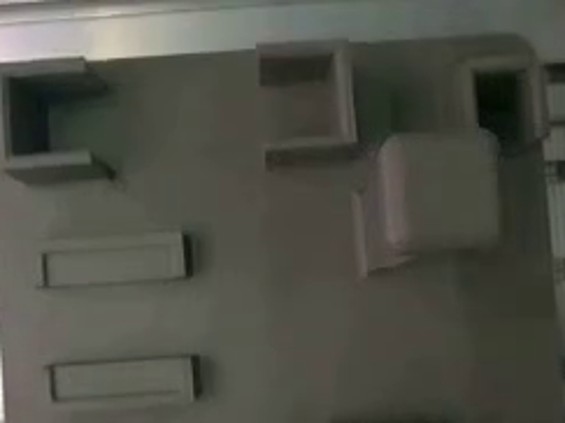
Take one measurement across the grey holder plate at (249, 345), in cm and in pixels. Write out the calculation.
Physical span ≈ 21.6 cm
Edge pixels: (2, 334), (556, 293)
Apparent span = √((556 − 2)² + (334 − 293)²) = 556 px
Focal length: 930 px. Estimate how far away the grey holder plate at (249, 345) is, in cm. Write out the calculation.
Depth = focal length × physical span / apparent span = 930 × 21.6 / 556 = 36.1 cm
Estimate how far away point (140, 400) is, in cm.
34.4
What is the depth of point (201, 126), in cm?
35.9
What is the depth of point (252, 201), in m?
0.358
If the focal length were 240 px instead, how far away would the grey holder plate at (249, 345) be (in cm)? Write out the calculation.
Depth = focal length × physical span / apparent span = 240 × 21.6 / 556 = 9.3 cm
